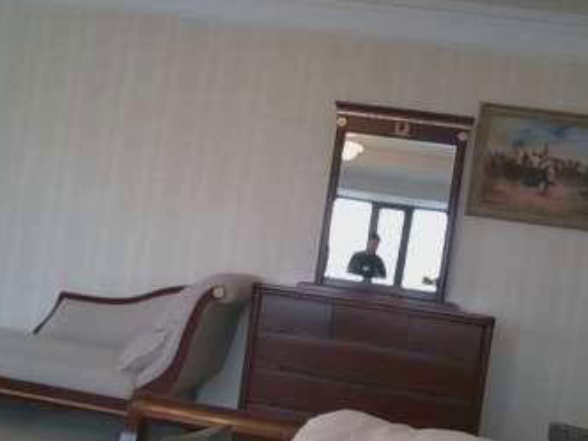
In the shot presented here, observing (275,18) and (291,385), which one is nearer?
(291,385)

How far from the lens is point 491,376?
3.45m

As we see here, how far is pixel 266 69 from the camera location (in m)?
3.77

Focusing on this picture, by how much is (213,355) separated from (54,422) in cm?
85.3

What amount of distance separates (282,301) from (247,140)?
0.97 meters

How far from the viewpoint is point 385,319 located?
3126 mm

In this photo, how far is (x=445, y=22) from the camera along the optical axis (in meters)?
3.63

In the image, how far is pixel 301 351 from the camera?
3.18 m

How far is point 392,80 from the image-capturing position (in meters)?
3.66

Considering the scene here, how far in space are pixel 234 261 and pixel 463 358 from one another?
131.8cm

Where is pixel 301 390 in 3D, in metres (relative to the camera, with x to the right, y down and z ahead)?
(0.036, 0.778, 3.155)

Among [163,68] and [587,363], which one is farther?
[163,68]

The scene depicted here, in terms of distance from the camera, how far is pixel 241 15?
3.81 meters

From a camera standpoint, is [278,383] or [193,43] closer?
[278,383]

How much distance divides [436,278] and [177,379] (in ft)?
4.51

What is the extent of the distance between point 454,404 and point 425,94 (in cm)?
158.6

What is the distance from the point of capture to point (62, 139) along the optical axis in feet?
12.82

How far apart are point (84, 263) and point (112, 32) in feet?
4.07

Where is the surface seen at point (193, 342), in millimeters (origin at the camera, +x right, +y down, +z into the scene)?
(-432, 532, 3047)

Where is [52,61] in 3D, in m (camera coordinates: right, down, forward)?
(-1.292, -0.850, 3.949)

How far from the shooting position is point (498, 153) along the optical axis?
3.53m
